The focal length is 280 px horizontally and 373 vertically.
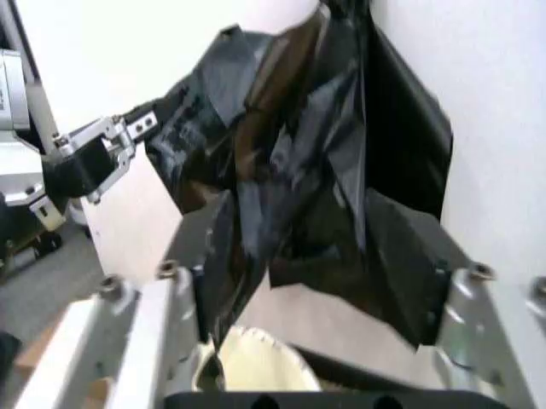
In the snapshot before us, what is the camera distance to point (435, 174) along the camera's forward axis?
332 millimetres

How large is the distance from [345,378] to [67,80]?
842 mm

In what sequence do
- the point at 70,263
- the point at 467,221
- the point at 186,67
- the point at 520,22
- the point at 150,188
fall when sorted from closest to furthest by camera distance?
the point at 520,22
the point at 467,221
the point at 186,67
the point at 150,188
the point at 70,263

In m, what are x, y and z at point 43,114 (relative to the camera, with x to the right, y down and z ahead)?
(-0.841, -0.255, 1.029)

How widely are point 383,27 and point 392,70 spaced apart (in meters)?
0.072

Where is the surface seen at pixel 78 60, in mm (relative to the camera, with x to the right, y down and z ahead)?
(-445, -253, 642)

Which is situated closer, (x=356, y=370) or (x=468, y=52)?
(x=468, y=52)

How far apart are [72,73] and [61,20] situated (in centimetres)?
8.7

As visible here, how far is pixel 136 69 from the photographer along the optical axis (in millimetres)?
578

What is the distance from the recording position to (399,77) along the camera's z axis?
33.5 centimetres

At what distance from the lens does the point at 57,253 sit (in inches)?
43.08

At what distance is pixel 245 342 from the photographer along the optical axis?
40.8cm

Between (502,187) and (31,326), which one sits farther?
(31,326)

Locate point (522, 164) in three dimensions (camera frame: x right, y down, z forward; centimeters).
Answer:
(33.7, -4.0, 36.2)

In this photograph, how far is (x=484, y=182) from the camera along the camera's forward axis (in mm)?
386

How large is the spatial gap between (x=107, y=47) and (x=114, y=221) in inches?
14.05

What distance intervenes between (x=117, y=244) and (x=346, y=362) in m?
0.672

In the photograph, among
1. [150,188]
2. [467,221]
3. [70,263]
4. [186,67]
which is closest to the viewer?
[467,221]

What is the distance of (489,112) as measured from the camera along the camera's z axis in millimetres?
360

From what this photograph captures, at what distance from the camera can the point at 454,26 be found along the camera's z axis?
1.144ft

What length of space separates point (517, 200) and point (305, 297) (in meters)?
0.367

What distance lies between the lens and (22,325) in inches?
32.39

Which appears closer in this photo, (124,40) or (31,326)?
(124,40)
